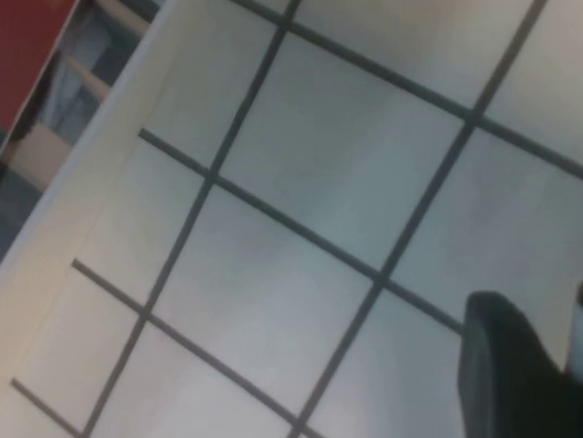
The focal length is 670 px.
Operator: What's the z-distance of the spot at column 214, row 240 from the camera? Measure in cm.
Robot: 16.4 centimetres.
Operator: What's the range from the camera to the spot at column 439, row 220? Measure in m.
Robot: 0.143 metres.
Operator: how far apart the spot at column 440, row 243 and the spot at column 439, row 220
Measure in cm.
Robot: 0.5 centimetres.
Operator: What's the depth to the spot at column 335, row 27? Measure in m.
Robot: 0.167 metres.
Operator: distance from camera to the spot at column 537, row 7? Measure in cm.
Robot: 15.1 centimetres.
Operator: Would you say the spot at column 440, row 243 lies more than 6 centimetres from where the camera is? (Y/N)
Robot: Y.
